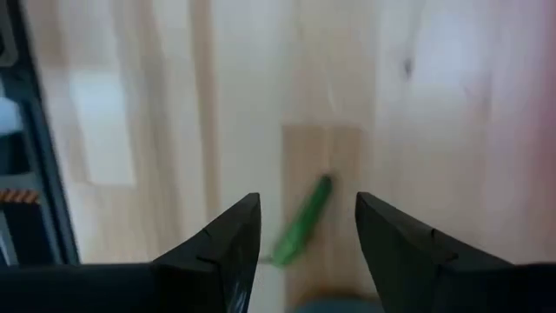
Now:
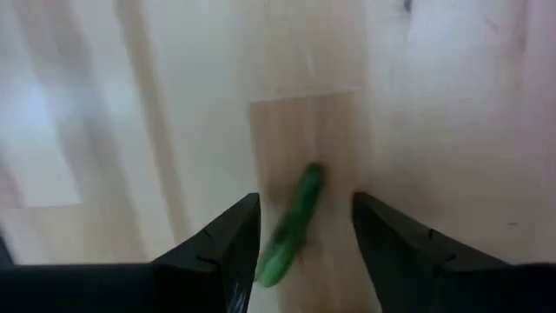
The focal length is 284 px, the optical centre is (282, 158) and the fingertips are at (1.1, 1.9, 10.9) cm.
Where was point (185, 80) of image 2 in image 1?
[235, 101]
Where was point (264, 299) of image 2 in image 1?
[273, 277]
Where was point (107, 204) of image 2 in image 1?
[157, 189]
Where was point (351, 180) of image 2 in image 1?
[353, 190]
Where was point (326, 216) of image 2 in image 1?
[331, 216]
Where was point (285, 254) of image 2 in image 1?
[297, 242]
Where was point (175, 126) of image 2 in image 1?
[222, 134]
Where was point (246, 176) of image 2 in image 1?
[271, 180]
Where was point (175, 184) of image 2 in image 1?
[214, 180]
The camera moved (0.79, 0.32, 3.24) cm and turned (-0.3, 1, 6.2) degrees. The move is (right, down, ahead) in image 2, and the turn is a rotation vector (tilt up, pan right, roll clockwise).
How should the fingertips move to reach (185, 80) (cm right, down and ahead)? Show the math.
In image 1: (235, 101)
Lens distortion: small
Without the rotation = (235, 101) rotated by (0.3, -1, -6.2) degrees = (224, 105)
Disparity in x = 224 - 185 = 39 px
Pixels from centre = 224 - 282 = -58 px
Depth = (focal length * move right - pixels from centre * move ahead) / disparity = (284 * 0.79 - (-58) * 3.24) / 39 = (224.36 - (-187.92)) / 39 = 412.28 / 39 = 10.6 cm
Right of the camera = (x - centre x) * depth / focal length = (185 - 282) * 10.6 / 284 = -3.6 cm
Down from the camera = (y - centre y) * depth / focal length = (80 - 158) * 10.6 / 284 = -2.9 cm
From the fingertips = (right, down, depth) - fingertips = (-3.6, -2.9, 10.6) - (1.1, 1.9, 10.9) = (-4.7, -4.8, -0.3) cm
Between the fingers? no
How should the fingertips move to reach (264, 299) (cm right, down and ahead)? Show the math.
In image 1: (273, 277)
Lens distortion: small
Without the rotation = (273, 277) rotated by (0.3, -1, -6.2) degrees = (281, 276)
Disparity in y = 276 - 299 = -23 px
Pixels from centre = 276 - 158 = 118 px
Depth = (focal length * move down - pixels from centre * move ahead) / disparity = (284 * 0.32 - 118 * 3.24) / (-23) = (90.88 - 382.32) / (-23) = -291.44 / (-23) = 12.7 cm
Right of the camera = (x - centre x) * depth / focal length = (264 - 282) * 12.7 / 284 = -0.8 cm
Down from the camera = (y - centre y) * depth / focal length = (299 - 158) * 12.7 / 284 = 6.3 cm
From the fingertips = (right, down, depth) - fingertips = (-0.8, 6.3, 12.7) - (1.1, 1.9, 10.9) = (-1.9, 4.4, 1.8) cm
Between the fingers? no
